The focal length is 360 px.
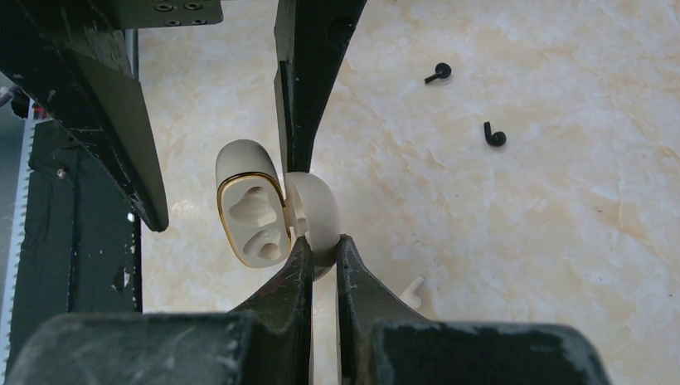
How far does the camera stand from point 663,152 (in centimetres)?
35.2

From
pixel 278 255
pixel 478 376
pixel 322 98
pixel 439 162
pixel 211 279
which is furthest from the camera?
pixel 439 162

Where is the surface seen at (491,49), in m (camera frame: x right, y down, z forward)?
(0.174, -0.165, 0.412)

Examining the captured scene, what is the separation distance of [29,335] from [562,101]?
0.573 meters

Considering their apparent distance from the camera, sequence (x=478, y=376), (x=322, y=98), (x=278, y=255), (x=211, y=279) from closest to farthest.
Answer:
(x=478, y=376) → (x=322, y=98) → (x=278, y=255) → (x=211, y=279)

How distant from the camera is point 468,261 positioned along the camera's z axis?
32.6 cm

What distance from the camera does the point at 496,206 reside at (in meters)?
0.344

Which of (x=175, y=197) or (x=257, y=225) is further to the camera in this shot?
(x=175, y=197)

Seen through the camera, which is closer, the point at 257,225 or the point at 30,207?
the point at 257,225

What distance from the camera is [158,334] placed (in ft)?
0.106

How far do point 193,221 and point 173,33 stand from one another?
26.4cm

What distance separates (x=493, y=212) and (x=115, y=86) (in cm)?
31.9

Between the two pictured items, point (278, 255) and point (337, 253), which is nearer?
point (337, 253)

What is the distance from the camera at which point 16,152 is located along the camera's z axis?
0.403 m

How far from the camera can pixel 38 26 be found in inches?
3.12

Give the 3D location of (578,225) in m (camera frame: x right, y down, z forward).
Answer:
(0.221, 0.030, 0.331)

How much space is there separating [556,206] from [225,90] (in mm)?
372

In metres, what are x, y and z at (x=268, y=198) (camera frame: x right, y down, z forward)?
(-0.025, 0.002, 0.125)

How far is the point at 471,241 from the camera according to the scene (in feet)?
1.092

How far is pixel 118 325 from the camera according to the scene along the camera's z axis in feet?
0.108

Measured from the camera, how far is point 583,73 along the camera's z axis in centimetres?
39.1

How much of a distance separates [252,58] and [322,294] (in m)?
0.390

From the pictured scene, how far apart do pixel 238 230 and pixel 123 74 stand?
6.7 cm
